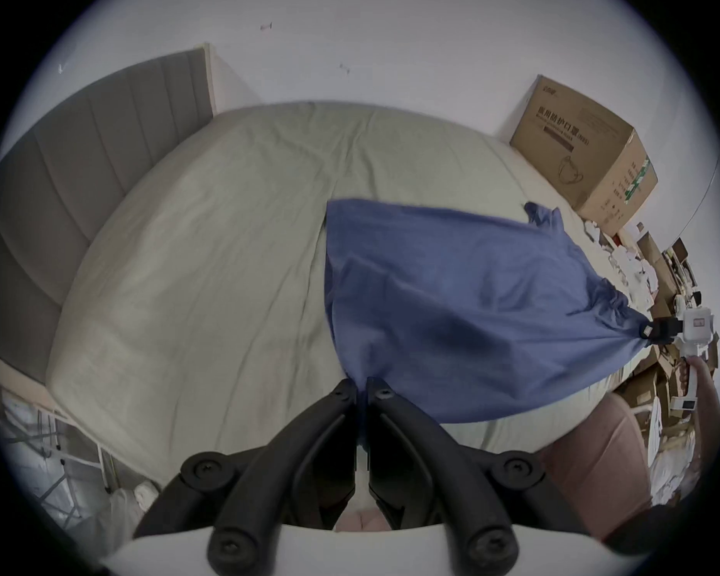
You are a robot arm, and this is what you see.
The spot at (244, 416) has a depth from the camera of 15.3cm.
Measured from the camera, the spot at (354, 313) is 20.5cm away.
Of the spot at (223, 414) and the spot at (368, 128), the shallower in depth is the spot at (223, 414).
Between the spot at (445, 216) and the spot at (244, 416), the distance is 36.1cm.
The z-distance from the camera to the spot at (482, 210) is 36.3cm.
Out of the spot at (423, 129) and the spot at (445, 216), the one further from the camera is the spot at (423, 129).
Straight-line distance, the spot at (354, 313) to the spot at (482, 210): 33.5cm.
